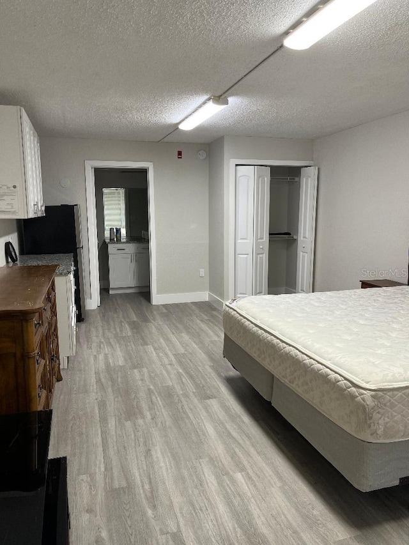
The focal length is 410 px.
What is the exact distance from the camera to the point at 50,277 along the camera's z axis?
298cm

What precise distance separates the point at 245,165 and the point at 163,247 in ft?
5.52

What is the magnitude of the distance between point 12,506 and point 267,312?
2266mm

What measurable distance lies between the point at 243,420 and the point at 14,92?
3.05 m

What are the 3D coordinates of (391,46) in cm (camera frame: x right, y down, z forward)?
(113, -136, 245)

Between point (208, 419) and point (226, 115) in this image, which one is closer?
point (208, 419)

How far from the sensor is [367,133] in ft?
15.3

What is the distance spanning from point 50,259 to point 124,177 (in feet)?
10.0

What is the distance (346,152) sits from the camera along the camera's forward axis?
5.06m

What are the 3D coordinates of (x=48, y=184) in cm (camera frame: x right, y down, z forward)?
(-210, -118, 548)

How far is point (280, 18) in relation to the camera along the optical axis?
2.05 metres

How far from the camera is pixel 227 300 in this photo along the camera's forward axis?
5.61 m

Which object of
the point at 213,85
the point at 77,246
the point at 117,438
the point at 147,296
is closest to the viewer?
the point at 117,438

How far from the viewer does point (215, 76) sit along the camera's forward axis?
2.93 meters

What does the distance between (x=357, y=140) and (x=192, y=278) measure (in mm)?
2977

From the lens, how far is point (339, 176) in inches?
207

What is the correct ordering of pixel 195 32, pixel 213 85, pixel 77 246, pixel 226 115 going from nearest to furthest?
1. pixel 195 32
2. pixel 213 85
3. pixel 226 115
4. pixel 77 246

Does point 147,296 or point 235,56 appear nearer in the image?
point 235,56

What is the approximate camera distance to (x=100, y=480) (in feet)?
7.13

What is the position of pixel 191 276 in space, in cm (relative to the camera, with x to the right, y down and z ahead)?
(-20, 6, 626)

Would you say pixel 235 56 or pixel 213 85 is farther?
pixel 213 85

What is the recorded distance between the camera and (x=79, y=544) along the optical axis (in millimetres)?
1748

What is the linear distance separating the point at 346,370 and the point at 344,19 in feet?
5.46
